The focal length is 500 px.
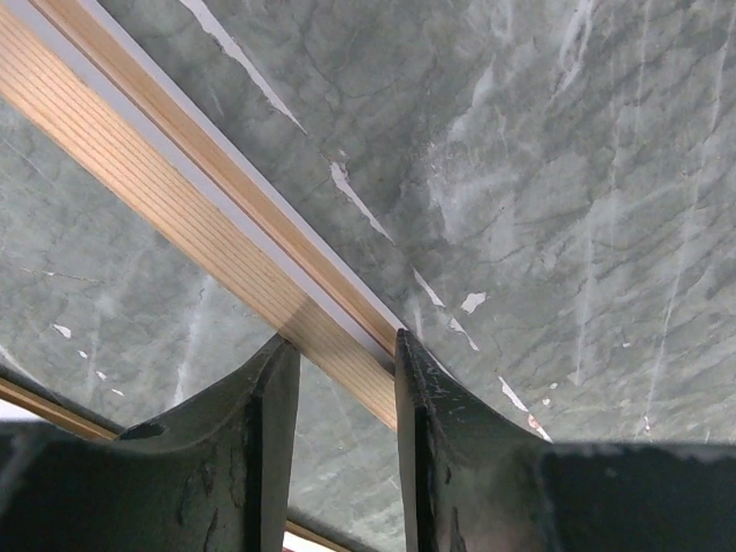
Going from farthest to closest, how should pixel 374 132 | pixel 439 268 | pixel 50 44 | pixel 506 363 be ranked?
pixel 506 363, pixel 439 268, pixel 374 132, pixel 50 44

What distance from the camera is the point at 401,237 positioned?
0.140 metres

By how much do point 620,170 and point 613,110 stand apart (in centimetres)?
1.7

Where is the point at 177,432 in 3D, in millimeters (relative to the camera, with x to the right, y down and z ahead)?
(-29, 24, 74)

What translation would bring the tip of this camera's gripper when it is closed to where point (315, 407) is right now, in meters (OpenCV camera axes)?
(-0.013, 0.030, 0.032)

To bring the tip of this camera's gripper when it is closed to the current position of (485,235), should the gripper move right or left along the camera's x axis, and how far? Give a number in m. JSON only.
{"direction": "right", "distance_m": 0.039}

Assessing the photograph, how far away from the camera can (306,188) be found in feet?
0.426

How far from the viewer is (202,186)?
116 millimetres

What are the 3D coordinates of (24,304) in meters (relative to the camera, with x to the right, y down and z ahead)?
(-0.103, 0.008, 0.147)

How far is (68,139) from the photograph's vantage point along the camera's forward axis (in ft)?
0.355

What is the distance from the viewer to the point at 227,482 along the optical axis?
7.7 centimetres

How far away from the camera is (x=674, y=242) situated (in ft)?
0.477

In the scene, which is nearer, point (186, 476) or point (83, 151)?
point (186, 476)

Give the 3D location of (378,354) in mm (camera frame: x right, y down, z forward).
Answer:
(3, 24, 148)

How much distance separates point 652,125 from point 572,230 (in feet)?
0.109

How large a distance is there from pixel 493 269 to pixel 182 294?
0.093 m

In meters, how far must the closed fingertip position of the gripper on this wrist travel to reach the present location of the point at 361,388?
0.018

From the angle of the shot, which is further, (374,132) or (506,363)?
(506,363)

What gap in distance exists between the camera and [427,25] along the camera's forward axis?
10.8 cm

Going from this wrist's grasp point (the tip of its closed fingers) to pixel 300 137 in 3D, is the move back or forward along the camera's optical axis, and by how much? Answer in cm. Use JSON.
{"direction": "back", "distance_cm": 2.8}

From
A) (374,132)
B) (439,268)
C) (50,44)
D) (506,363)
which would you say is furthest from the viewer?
(506,363)

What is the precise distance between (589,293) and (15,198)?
0.165 m

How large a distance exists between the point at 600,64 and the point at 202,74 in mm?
92

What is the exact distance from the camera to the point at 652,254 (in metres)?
0.148

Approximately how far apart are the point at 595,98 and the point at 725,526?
0.111m

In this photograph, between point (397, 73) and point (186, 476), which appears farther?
point (397, 73)

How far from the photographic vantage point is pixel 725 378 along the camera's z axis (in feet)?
0.604
